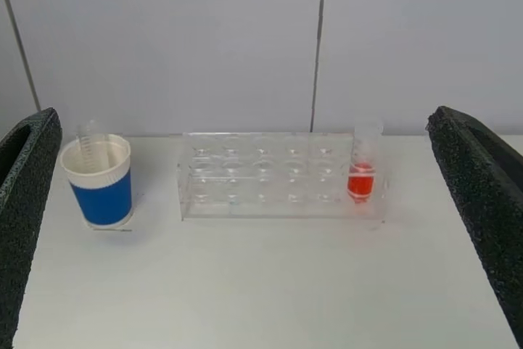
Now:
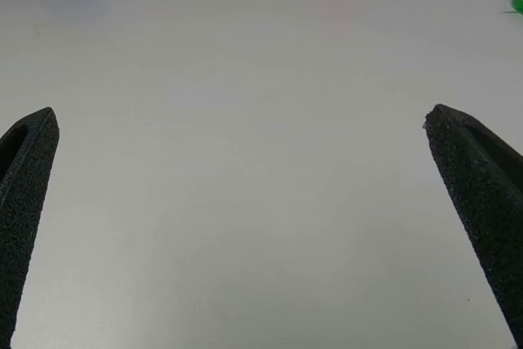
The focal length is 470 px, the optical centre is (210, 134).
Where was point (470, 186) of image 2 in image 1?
on the gripper
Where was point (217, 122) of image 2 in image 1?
out of view
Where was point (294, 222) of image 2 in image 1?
out of view
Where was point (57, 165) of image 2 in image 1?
out of view
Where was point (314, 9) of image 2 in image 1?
[339, 277]
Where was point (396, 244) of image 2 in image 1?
out of view
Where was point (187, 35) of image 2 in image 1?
[219, 312]
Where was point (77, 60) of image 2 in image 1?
[117, 346]
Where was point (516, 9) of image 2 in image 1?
out of view
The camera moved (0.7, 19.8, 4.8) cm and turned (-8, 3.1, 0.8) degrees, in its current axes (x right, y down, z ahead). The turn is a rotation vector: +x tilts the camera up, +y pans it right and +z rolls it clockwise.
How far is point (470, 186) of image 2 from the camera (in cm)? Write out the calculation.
Match in image 1: it moves with the camera, so can't triangulate
Estimated depth ≈ 10.1 cm
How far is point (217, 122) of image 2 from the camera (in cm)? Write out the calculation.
Match in image 1: out of view, so can't triangulate
Estimated depth ≈ 33.3 cm
